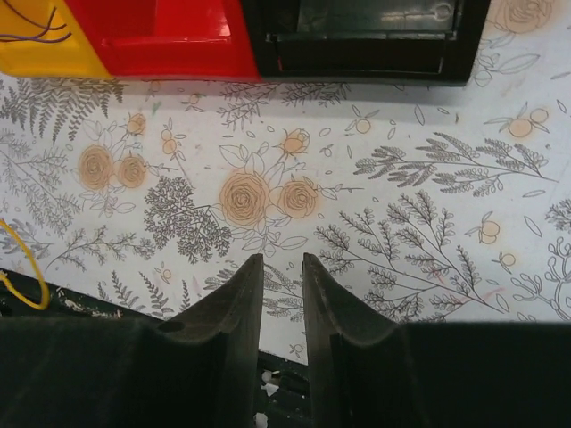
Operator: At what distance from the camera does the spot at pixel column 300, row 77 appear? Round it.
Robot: approximately 21 centimetres
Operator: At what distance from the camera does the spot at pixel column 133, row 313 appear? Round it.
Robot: approximately 29 centimetres
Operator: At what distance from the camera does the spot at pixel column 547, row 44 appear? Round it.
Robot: approximately 19 centimetres
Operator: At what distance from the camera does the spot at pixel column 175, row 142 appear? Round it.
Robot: approximately 28 centimetres
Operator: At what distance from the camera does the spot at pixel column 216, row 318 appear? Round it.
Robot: approximately 8 centimetres
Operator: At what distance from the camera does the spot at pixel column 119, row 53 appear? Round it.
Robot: approximately 24 centimetres
